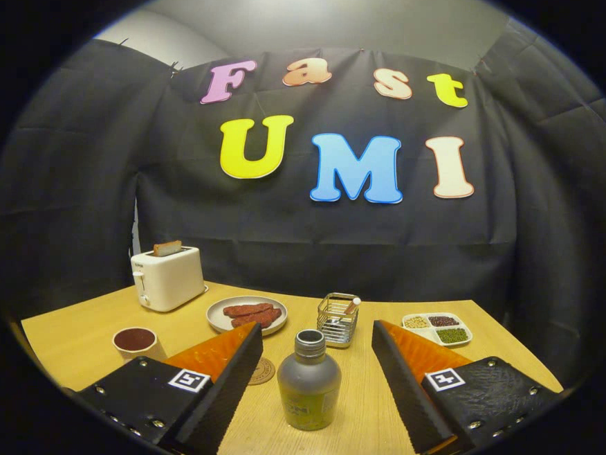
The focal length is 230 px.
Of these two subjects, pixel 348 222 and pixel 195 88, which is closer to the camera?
pixel 348 222

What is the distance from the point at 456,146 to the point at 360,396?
3.194ft

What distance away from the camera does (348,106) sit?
793 millimetres

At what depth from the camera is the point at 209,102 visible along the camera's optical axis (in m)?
0.91

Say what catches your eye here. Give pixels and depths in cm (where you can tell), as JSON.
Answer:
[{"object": "table", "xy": [81, 339]}, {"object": "bottle", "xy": [310, 388], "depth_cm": 15.8}]

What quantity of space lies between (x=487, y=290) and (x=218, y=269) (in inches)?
43.60

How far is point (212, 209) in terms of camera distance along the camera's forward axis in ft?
2.92

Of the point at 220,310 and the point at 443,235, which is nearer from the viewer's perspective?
the point at 220,310

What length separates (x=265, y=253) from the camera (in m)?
0.84

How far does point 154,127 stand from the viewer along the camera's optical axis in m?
0.97

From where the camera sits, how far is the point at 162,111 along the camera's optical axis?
0.96m

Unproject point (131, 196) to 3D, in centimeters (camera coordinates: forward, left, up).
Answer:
(96.1, 93.3, 20.4)

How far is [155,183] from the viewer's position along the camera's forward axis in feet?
3.14

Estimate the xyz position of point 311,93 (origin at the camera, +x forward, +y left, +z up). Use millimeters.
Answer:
(821, -23, 668)

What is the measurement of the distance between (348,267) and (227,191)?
0.58m

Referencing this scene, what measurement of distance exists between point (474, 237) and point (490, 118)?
0.68 metres

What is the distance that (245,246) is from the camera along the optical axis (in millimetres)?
854
